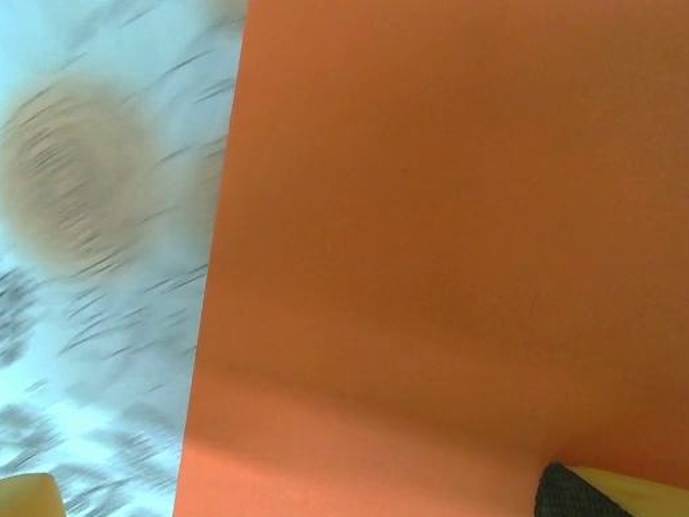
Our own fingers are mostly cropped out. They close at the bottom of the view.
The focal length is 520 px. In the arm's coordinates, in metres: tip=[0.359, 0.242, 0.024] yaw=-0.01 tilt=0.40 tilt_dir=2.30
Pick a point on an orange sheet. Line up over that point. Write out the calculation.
Orange sheet: at (463, 288)
Spot straight below the gripper: (317, 467)
Error right in the image: about 0.027 m
Error up in the image: about 0.036 m
Image right, in the arm's axes = (cos(yaw), sin(yaw)) = (cos(-0.01), sin(-0.01)) = (1.000, -0.010)
Image up, in the arm's axes = (-sin(yaw), cos(yaw)) = (0.010, 1.000)
Move = error right * image right + error up * image up = 0.027 * (1.000, -0.010) + 0.036 * (0.010, 1.000) = (0.027, 0.036) m
Target = tip + move = (0.359, 0.242) + (0.027, 0.036) = (0.386, 0.278) m
Distance to move = sqrt(0.027^2 + 0.036^2) = 0.045 m
Lined up before moving (within 0.02 m)? 0.045 >= 0.02, so no
